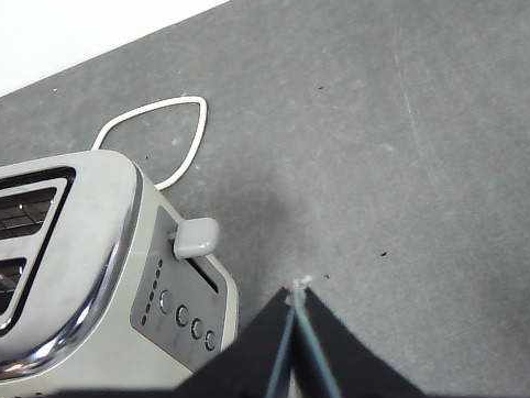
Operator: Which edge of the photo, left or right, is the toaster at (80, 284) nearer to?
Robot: left
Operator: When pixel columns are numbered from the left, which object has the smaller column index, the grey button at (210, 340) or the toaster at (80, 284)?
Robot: the toaster
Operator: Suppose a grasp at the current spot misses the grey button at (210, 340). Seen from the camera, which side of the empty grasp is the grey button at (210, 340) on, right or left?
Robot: left
